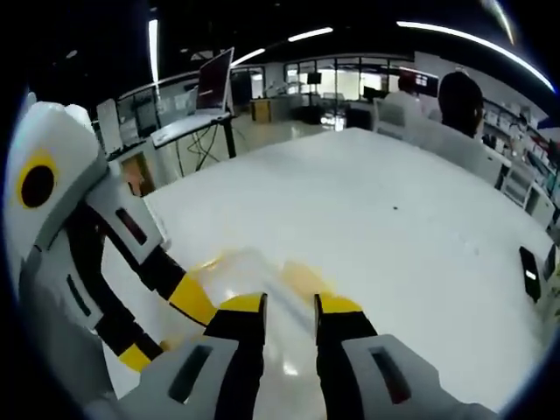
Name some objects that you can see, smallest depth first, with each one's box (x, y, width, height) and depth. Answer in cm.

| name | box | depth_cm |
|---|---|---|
| white desk | [150, 112, 86, 46] | 48.7 |
| black monitor | [196, 48, 38, 62] | 52.0 |
| laptop | [150, 47, 84, 101] | 52.3 |
| white chair | [374, 102, 36, 39] | 169.9 |
| black monitor | [362, 86, 24, 15] | 363.9 |
| black monitor | [307, 73, 15, 12] | 370.6 |
| black monitor | [230, 71, 22, 35] | 427.8 |

